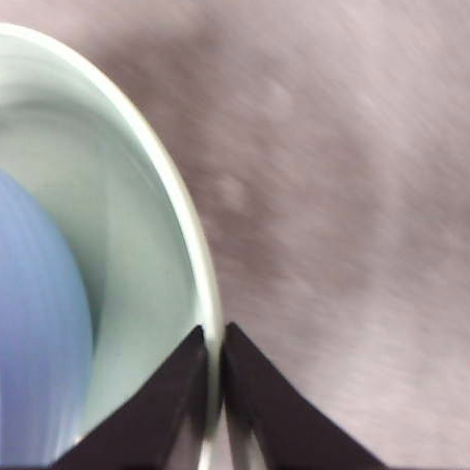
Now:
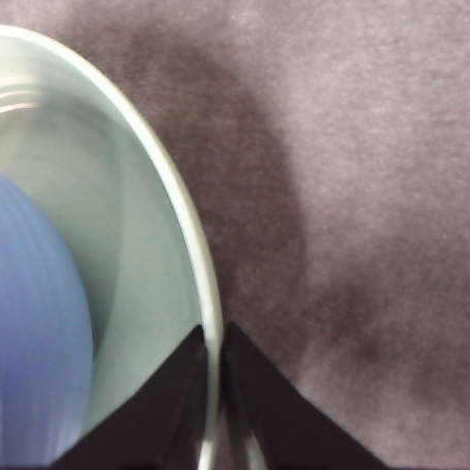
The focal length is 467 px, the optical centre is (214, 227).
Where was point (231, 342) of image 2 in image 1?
on the gripper
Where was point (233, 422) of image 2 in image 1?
on the gripper
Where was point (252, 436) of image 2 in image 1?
on the gripper
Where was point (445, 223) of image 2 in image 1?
hidden
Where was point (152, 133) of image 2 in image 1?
moved
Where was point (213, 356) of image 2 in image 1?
moved
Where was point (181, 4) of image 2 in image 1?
out of view
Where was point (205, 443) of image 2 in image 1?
moved
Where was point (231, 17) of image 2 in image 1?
out of view
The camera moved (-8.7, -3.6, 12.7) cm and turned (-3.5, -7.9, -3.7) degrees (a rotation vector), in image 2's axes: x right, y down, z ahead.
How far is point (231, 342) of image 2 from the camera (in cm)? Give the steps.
Match in image 1: it moves with the camera, so can't triangulate
Estimated depth ≈ 10.9 cm
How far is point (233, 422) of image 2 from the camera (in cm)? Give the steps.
Match in image 1: it moves with the camera, so can't triangulate
Estimated depth ≈ 10.4 cm
